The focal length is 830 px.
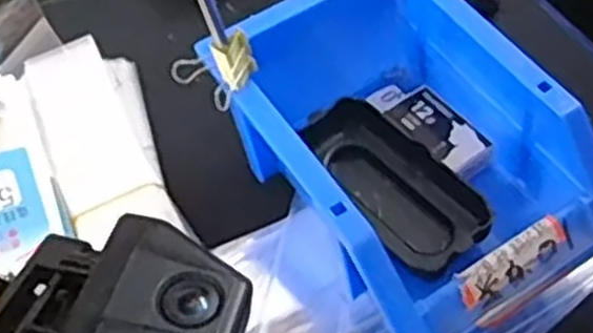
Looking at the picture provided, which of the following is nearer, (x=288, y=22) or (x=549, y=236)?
(x=549, y=236)

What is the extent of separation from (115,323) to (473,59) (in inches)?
11.72

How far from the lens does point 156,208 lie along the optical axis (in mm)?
446

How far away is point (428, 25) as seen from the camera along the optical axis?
17.02 inches

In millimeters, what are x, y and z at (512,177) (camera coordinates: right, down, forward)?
(114, 6, 426)

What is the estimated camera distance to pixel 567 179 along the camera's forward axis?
14.83 inches

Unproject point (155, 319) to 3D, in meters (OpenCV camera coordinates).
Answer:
(-0.024, 0.027, 0.149)

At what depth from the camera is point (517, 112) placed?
395 mm

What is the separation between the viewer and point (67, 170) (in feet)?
1.517

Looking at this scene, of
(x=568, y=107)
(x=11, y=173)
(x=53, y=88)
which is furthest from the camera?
(x=53, y=88)

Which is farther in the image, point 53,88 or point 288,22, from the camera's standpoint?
point 53,88

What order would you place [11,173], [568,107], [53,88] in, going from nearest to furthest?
1. [568,107]
2. [11,173]
3. [53,88]

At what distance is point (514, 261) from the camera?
361 millimetres

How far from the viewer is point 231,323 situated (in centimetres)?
15.2

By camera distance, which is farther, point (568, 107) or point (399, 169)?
point (399, 169)

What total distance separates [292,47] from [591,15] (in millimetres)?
208

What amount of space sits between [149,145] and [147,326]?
33.7 cm

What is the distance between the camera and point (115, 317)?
0.148 m

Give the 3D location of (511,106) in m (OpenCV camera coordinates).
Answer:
(0.106, -0.030, 0.397)

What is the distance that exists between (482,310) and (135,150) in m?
0.214

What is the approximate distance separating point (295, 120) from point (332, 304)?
0.320 feet

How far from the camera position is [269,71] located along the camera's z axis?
1.392ft

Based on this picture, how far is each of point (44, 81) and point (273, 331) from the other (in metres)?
0.201
